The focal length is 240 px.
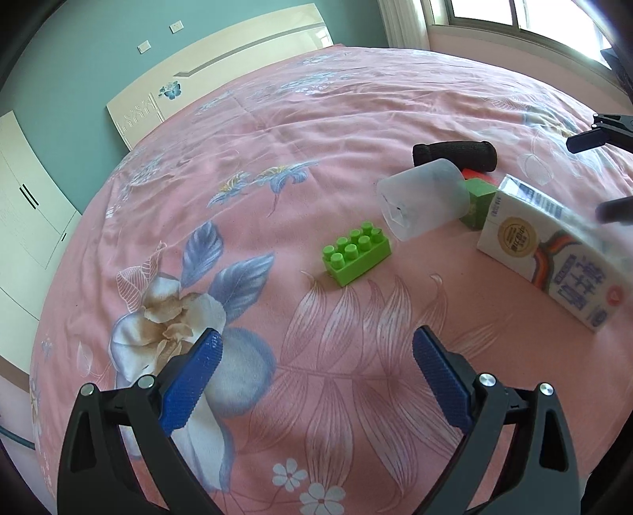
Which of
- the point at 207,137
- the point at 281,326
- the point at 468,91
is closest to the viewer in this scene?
the point at 281,326

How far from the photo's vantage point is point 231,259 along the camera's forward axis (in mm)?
195

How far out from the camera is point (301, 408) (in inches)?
4.39

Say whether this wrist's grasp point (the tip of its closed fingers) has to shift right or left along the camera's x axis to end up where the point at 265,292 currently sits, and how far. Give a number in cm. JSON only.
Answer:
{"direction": "left", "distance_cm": 3.8}

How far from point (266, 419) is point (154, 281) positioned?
0.18 m

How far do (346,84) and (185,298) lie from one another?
55.1cm

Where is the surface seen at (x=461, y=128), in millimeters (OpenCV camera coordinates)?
(183, -173, 236)

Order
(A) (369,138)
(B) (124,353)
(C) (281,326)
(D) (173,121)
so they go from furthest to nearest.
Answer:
(D) (173,121)
(A) (369,138)
(B) (124,353)
(C) (281,326)

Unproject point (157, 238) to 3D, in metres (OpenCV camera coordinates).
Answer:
(-0.211, -0.032, 0.263)

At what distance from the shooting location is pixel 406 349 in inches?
4.77

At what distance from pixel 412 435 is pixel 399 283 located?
9.3cm

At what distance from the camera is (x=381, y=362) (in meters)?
0.12

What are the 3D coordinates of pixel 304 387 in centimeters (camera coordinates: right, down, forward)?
(-0.8, 6.6, 11.9)

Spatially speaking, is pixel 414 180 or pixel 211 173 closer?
pixel 414 180

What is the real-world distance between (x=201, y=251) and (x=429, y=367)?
208 mm

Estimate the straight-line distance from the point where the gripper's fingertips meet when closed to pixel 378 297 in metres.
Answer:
0.04

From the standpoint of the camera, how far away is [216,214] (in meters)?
0.23

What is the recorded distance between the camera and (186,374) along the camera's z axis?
74mm

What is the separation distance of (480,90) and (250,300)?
540mm

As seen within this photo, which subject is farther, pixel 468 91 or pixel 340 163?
pixel 468 91

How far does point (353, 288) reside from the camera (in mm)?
157

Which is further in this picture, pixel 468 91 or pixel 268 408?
pixel 468 91

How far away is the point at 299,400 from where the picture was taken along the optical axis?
11.4 centimetres

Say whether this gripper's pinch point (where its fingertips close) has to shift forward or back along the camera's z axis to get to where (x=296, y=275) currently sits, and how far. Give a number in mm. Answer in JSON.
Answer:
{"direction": "forward", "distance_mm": 40}

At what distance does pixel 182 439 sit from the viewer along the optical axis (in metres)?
0.11

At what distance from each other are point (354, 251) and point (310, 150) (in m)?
0.18

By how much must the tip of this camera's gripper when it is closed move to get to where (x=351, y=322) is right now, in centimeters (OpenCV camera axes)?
(1.9, 0.0, 0.9)
